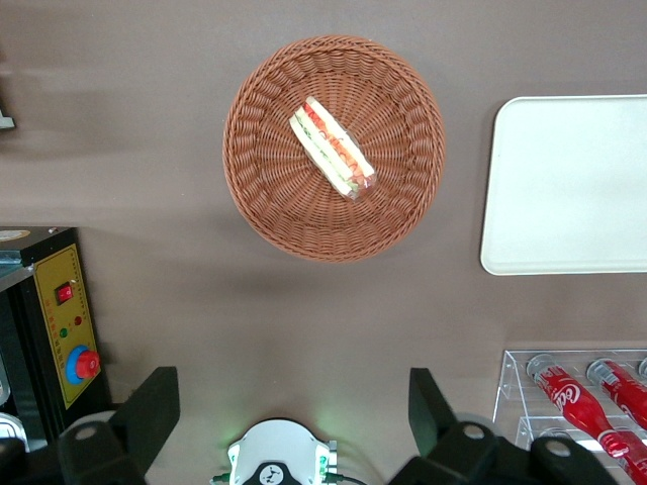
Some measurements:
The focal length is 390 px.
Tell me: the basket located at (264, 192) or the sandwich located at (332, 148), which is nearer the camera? The sandwich
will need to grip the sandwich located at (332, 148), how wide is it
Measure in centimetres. 5.3 centimetres
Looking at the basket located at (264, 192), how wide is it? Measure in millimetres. 290 millimetres
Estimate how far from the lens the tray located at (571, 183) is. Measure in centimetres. 58.3 centimetres
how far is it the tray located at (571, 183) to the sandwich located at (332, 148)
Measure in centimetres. 37.8 centimetres
